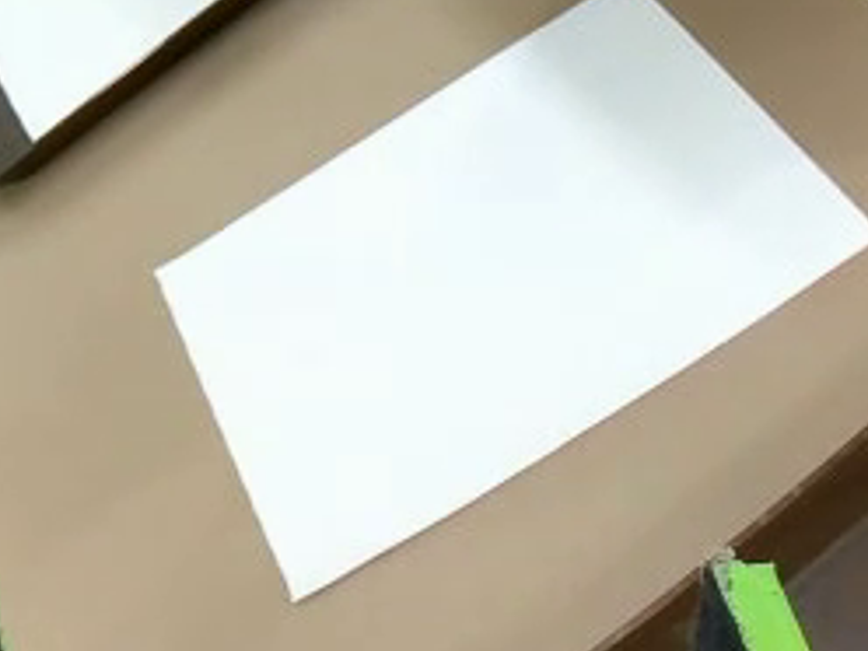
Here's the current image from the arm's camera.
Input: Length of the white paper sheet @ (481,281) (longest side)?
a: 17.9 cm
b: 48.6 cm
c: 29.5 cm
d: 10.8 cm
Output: c
